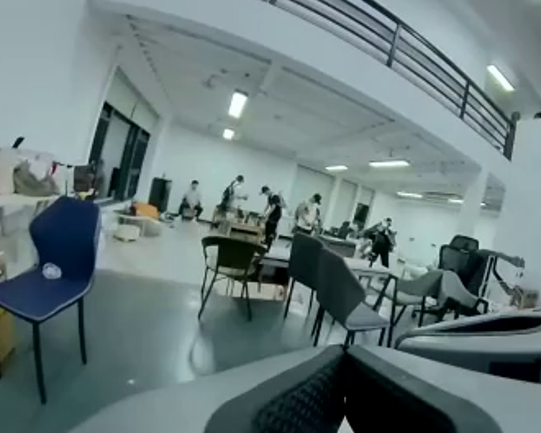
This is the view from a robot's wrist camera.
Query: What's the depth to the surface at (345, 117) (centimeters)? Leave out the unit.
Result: 387.6
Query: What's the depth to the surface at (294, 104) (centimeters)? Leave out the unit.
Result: 388.0
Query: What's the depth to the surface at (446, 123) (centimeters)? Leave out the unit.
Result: 275.9
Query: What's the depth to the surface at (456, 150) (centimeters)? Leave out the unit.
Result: 288.6
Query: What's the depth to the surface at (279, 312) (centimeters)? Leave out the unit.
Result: 238.4
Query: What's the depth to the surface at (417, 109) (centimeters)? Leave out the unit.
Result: 264.1
